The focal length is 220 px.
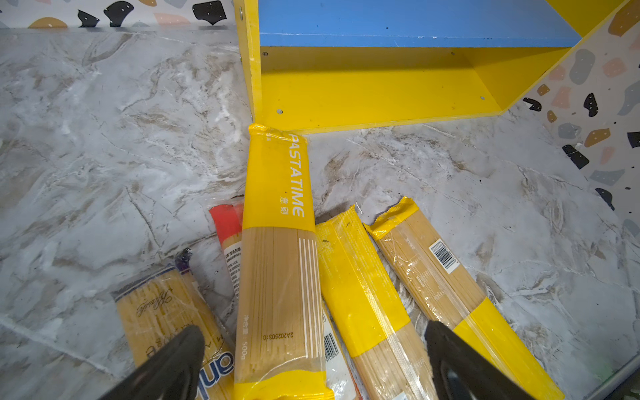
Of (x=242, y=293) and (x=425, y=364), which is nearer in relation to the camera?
(x=242, y=293)

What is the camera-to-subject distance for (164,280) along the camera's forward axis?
0.734ft

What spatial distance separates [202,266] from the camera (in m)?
0.266

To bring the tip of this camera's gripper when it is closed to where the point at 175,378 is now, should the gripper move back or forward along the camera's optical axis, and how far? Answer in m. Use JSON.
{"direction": "back", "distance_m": 0.017}

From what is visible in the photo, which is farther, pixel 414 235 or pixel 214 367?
pixel 414 235

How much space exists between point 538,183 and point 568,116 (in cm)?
22.6

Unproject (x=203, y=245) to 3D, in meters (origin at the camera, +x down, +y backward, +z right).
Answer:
(0.040, -0.275, -0.137)

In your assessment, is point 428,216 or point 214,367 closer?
point 214,367

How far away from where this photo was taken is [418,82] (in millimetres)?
450

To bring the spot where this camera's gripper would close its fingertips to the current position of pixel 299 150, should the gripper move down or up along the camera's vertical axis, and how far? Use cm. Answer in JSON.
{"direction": "up", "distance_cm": 13.0}

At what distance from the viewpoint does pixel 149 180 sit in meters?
0.294

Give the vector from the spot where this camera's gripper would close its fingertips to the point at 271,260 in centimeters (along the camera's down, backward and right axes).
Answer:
(-0.3, -13.8, -4.5)

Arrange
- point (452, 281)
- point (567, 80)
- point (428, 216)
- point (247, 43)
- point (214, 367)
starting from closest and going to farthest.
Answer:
point (214, 367)
point (247, 43)
point (452, 281)
point (428, 216)
point (567, 80)

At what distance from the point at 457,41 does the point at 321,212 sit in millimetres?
270

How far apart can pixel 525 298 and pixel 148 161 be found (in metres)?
0.556

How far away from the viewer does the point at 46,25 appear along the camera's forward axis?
1.233 ft

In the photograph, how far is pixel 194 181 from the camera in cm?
30.4

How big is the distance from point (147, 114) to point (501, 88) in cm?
64.5

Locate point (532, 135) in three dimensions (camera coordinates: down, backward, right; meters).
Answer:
(-0.148, -0.468, 0.450)

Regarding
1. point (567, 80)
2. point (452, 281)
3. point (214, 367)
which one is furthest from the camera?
point (567, 80)

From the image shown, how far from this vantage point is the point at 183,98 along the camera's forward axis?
1.153 feet

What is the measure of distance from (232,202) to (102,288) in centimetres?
15.6

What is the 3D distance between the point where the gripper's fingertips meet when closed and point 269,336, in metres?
0.123

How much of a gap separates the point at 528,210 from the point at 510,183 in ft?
0.167

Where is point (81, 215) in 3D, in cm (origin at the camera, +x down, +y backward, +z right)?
(0.5, -26.4, -27.5)

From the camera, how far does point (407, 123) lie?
41.2cm

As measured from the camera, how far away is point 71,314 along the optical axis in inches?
8.98
